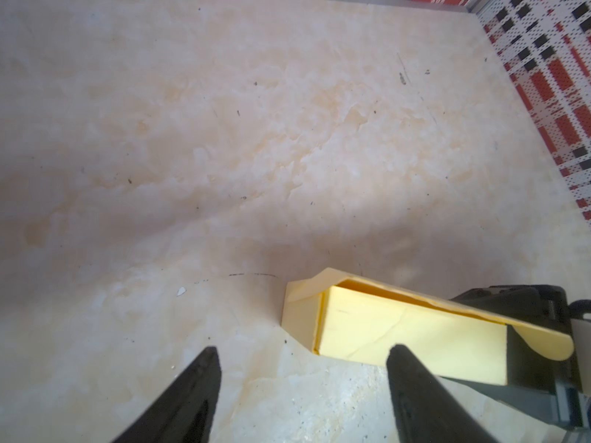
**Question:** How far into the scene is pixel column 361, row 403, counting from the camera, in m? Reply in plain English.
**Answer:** The range from the camera to pixel column 361, row 403 is 0.252 m.

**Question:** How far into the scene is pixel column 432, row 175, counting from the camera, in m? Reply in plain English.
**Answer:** The range from the camera to pixel column 432, row 175 is 0.379 m.

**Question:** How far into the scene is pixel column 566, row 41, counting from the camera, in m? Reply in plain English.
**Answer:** The range from the camera to pixel column 566, row 41 is 0.517 m.

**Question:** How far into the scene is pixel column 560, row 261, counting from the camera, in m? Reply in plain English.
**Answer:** The range from the camera to pixel column 560, row 261 is 0.448 m.

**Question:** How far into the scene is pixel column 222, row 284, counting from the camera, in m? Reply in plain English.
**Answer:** The range from the camera to pixel column 222, row 284 is 0.234 m.

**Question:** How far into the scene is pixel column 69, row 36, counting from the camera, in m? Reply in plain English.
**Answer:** The range from the camera to pixel column 69, row 36 is 0.242 m.

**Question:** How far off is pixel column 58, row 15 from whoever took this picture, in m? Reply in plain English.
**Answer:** Looking through the camera, pixel column 58, row 15 is about 0.243 m away.

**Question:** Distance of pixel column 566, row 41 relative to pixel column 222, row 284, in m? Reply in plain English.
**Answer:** distance from pixel column 222, row 284 to pixel column 566, row 41 is roughly 0.836 m

